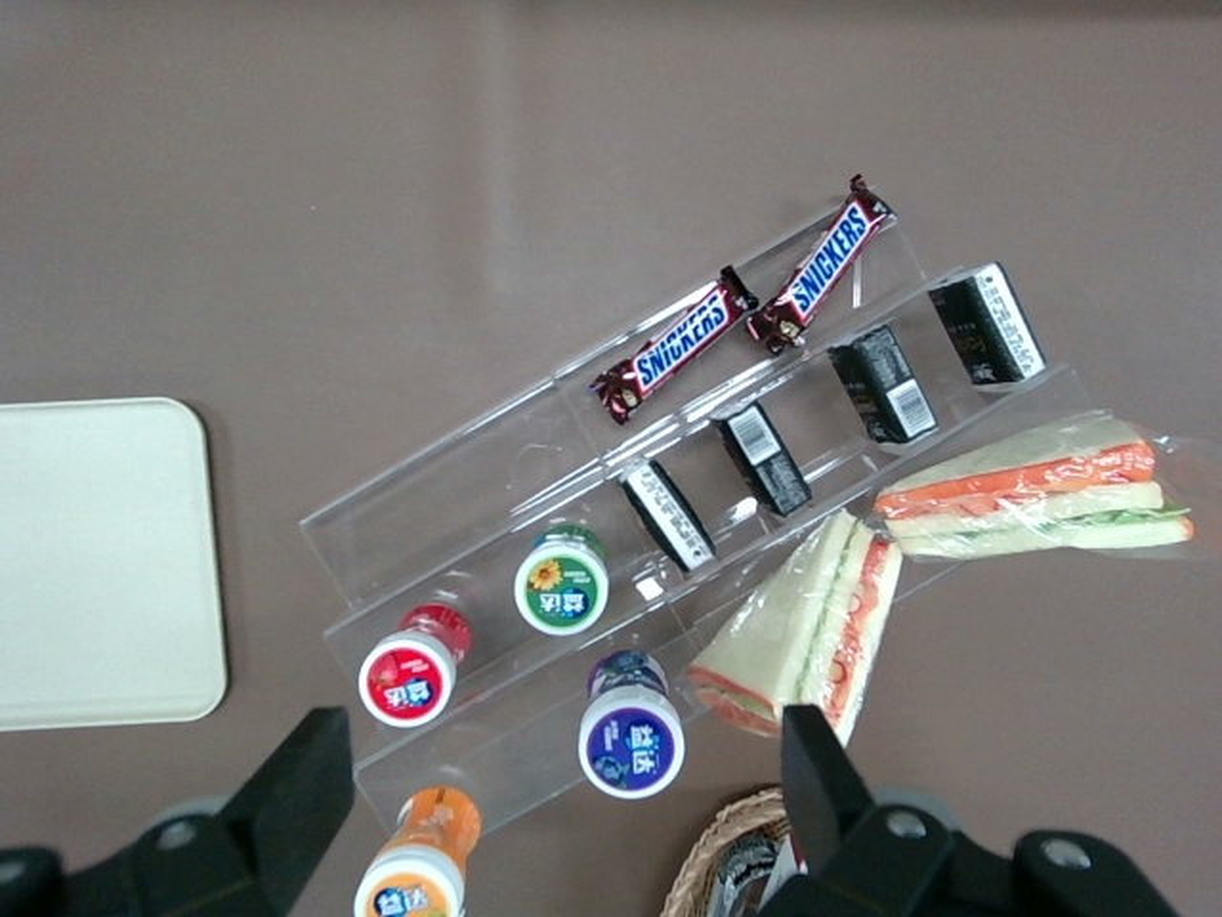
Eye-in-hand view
Question: Is the green gum under 90 mm wide? Answer in JSON.
Answer: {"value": true}

Question: Horizontal position check: is the green gum right or left of the tray at (98, 566) in the image? Answer in JSON.
Answer: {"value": "right"}

